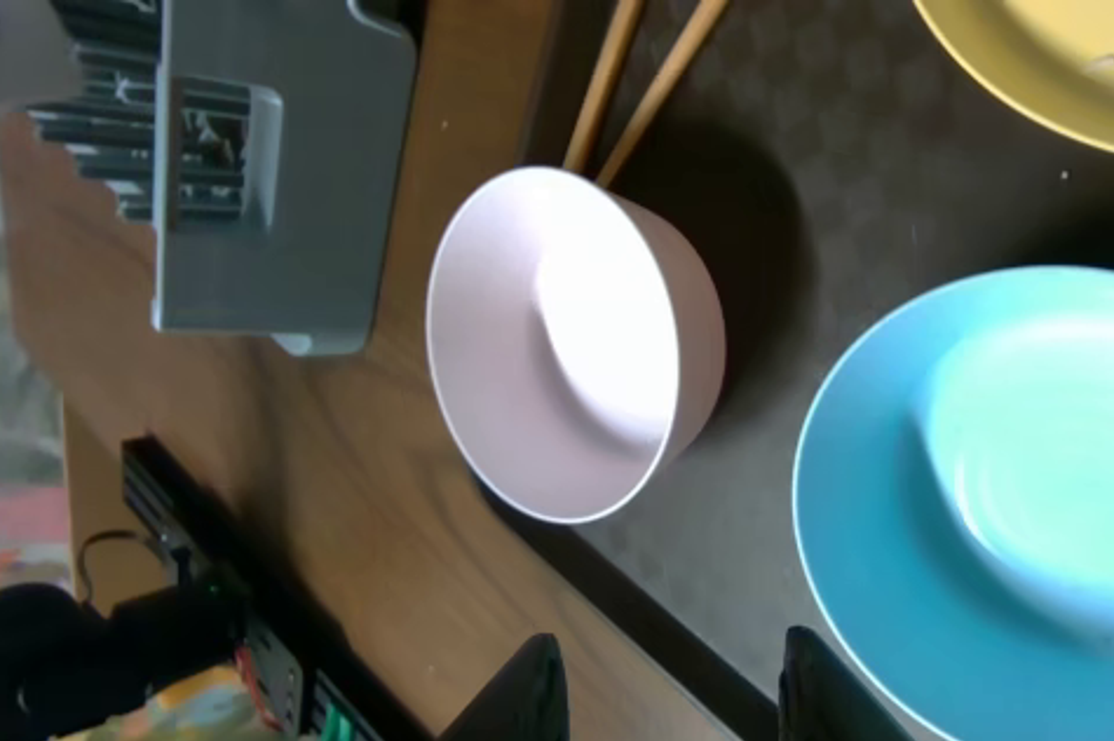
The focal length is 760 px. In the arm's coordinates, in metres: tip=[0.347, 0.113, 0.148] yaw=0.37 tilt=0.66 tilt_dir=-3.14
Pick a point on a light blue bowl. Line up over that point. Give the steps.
Light blue bowl: pixel (1094, 517)
Spot straight below the gripper: (978, 453)
Gap right in the image ≈ 0.030 m
Gap up in the image ≈ -0.013 m
Image right, in the arm's axes = (cos(yaw), sin(yaw)) = (cos(0.37), sin(0.37)) = (0.932, 0.362)
Image up, in the arm's axes = (-sin(yaw), cos(yaw)) = (-0.362, 0.932)
Move = gap right * image right + gap up * image up = 0.030 * (0.932, 0.362) + (-0.013) * (-0.362, 0.932) = (0.033, -0.001) m
Goal = tip + move = (0.347, 0.113) + (0.033, -0.001) = (0.380, 0.112) m
Distance to move = sqrt(0.033^2 + (-0.001)^2) = 0.033 m
Lined up already (within 0.02 m)? 0.033 >= 0.02, so no
